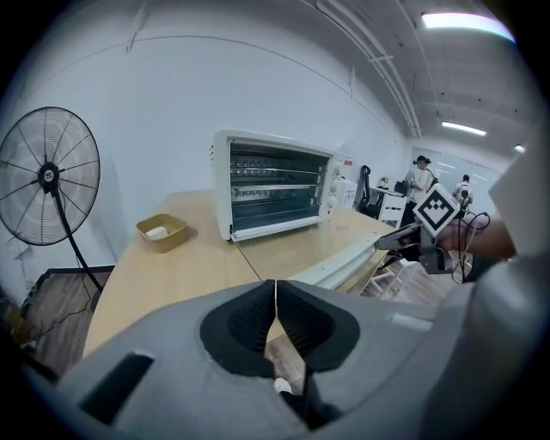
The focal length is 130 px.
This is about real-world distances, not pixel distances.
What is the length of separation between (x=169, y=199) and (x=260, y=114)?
1008mm

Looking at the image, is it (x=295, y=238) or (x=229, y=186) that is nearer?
(x=229, y=186)

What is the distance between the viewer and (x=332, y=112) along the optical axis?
1.291 meters

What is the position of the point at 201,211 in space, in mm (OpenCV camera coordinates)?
(-325, -28, 526)

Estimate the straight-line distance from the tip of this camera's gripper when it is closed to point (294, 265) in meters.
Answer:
0.184

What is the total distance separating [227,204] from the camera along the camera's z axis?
28.5cm

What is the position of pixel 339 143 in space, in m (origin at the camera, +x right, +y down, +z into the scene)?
(0.865, -1.013, 1.525)

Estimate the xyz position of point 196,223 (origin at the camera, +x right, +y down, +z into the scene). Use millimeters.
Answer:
(-283, 21, 423)

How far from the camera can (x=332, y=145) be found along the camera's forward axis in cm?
148.1

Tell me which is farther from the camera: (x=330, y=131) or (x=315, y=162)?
(x=330, y=131)

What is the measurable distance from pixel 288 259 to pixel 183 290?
0.231 metres

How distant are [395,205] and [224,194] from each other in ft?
4.683

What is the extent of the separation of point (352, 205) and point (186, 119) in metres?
2.190

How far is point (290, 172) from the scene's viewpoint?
37.4cm

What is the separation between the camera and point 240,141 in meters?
0.238

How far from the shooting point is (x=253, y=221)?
354 millimetres

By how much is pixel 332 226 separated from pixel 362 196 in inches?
89.30

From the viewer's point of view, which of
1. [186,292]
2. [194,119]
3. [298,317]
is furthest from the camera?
[194,119]

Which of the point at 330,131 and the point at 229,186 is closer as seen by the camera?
the point at 229,186

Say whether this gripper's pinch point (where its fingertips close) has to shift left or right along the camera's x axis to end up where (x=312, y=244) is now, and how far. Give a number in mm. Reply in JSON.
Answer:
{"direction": "right", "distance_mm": 99}

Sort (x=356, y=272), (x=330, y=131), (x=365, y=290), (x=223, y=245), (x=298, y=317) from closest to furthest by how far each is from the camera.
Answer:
(x=298, y=317) < (x=356, y=272) < (x=223, y=245) < (x=365, y=290) < (x=330, y=131)

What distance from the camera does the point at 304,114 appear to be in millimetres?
1154

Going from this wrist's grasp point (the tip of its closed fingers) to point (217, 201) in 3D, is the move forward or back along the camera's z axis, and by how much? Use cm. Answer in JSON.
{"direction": "forward", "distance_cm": 16.2}

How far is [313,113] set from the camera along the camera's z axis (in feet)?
3.895

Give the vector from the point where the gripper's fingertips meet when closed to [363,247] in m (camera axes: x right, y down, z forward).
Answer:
(0.186, 0.010, 0.139)

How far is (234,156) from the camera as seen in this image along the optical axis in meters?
0.278

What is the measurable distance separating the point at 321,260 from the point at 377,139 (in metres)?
3.011
